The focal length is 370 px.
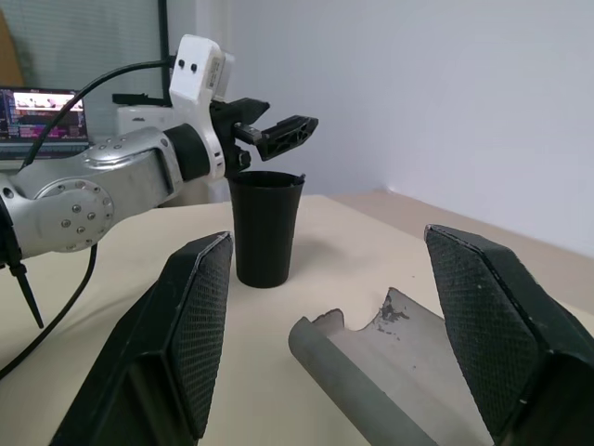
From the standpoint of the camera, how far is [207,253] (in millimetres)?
81

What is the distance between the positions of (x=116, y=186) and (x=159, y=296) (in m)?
0.22

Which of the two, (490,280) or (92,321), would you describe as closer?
(490,280)

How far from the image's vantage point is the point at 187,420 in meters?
0.07

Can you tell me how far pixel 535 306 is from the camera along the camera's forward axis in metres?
0.06

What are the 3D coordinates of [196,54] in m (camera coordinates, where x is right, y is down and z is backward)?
(-0.073, -0.127, -0.277)

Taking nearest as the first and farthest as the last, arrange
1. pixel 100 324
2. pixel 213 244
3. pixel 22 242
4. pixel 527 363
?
pixel 527 363 < pixel 213 244 < pixel 22 242 < pixel 100 324

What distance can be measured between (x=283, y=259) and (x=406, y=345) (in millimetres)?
155

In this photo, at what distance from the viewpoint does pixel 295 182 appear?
15.77 inches

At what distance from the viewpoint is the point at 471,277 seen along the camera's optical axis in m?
0.08

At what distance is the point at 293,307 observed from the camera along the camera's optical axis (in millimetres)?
364

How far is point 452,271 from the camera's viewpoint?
0.09m

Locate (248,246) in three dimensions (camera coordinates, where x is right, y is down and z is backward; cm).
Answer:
(-4.6, 2.5, -38.0)

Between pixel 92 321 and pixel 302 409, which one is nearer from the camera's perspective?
pixel 302 409

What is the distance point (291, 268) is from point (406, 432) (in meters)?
0.26

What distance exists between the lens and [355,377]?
24.2 centimetres

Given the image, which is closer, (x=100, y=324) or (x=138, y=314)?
(x=138, y=314)

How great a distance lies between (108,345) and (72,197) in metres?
0.21

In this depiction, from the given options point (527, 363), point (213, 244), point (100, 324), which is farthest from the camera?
point (100, 324)

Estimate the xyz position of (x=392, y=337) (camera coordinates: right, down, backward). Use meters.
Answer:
(0.087, 0.101, -0.319)

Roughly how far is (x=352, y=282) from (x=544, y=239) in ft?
1.27

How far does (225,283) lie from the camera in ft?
0.31
